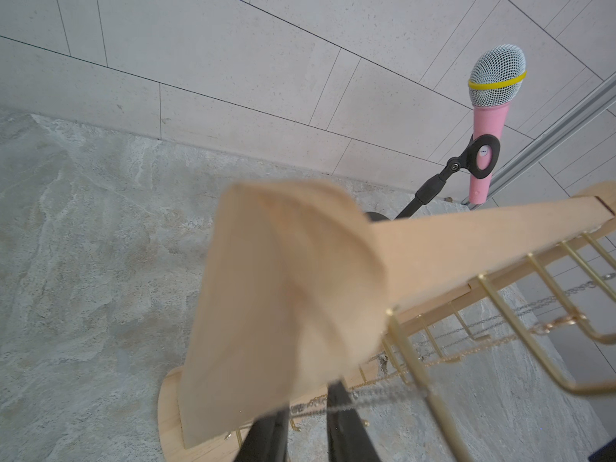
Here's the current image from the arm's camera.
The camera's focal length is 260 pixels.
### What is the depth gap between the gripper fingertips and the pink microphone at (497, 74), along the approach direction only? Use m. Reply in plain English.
The approach depth from the fingertips to the pink microphone at (497, 74) is about 0.245 metres.

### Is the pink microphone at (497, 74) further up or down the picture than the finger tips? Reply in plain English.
The pink microphone at (497, 74) is further up in the picture.

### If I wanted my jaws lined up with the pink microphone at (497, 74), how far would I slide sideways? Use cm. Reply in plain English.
The lateral move that lines the hand up with the pink microphone at (497, 74) is 19.3 centimetres right.

